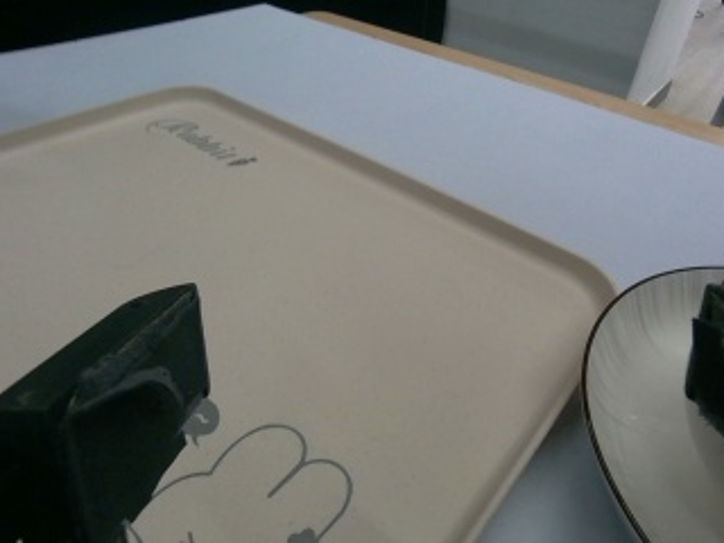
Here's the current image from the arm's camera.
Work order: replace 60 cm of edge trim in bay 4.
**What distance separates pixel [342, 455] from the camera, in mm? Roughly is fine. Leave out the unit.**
178

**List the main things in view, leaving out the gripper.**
A beige tray, a round dark-rimmed plate and a white tabletop

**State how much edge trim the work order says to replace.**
60 cm

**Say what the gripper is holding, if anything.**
The gripper doesn't appear to be holding anything between its dark jaws.

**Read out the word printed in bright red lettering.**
The lettering is grey, not bright red, and it appears to read "Rabbit".

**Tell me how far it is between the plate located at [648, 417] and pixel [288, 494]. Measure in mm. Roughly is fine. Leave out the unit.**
138

